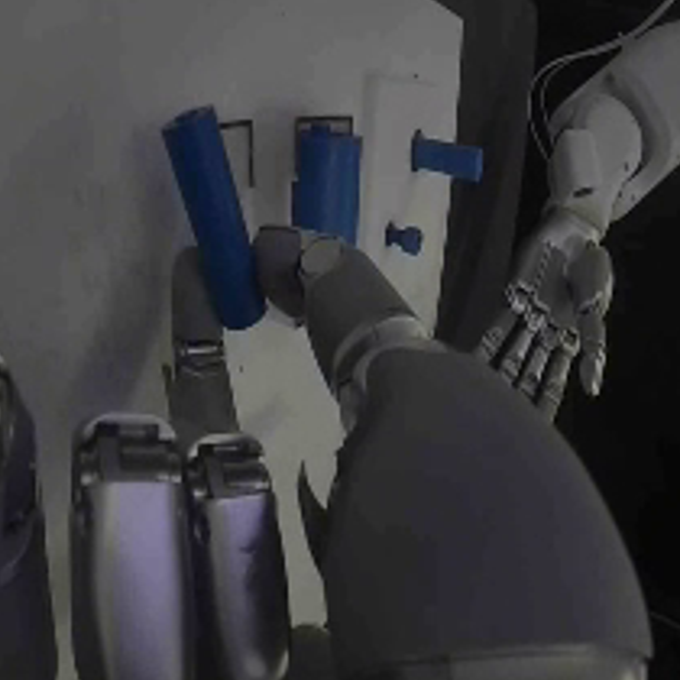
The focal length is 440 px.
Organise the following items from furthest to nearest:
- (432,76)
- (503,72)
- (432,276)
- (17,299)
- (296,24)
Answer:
(503,72) > (432,276) > (432,76) > (296,24) > (17,299)

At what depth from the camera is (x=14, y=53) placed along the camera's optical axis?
0.085 meters

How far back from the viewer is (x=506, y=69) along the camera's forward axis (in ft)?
1.550

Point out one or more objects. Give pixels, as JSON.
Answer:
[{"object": "slim blue bar", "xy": [208, 182]}]

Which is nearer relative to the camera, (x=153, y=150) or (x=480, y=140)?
(x=153, y=150)

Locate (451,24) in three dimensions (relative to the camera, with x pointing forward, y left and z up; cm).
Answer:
(31.3, -9.3, 20.2)

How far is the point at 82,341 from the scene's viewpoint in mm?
121

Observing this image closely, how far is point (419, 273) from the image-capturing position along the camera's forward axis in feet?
1.116

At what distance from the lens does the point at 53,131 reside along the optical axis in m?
0.100

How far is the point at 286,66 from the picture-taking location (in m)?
0.173

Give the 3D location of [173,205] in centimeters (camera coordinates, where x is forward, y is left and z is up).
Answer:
(14.1, 5.7, 3.8)

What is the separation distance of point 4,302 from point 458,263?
401 millimetres

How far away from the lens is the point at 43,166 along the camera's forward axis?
3.94 inches

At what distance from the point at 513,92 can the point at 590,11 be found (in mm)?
803

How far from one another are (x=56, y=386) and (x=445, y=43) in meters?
0.319

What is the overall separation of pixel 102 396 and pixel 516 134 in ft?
1.970

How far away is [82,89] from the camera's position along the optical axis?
105 millimetres

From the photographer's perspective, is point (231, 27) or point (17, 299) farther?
point (231, 27)
